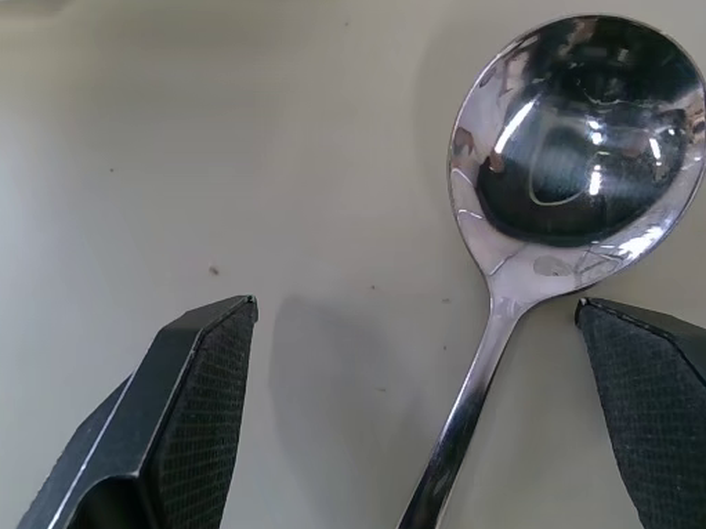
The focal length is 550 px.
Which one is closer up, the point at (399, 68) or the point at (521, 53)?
The point at (521, 53) is closer to the camera.
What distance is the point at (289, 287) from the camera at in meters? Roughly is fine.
The depth is 0.11 m.
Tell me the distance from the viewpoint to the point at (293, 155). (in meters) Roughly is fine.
Somewhere near 0.12 m.
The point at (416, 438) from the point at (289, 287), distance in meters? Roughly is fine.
Roughly 0.04 m.
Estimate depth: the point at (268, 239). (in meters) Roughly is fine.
Around 0.12 m.
